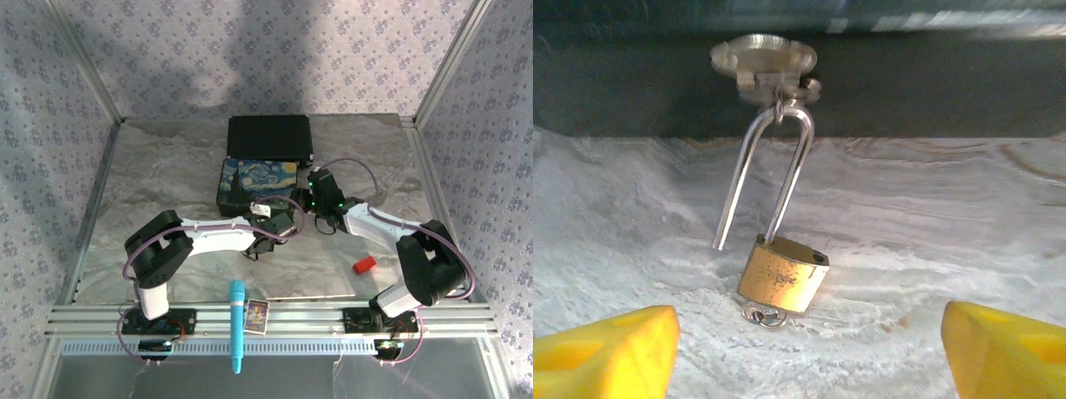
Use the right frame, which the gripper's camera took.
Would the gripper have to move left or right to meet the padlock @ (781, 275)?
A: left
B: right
A
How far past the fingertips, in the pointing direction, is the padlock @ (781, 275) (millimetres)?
31 mm
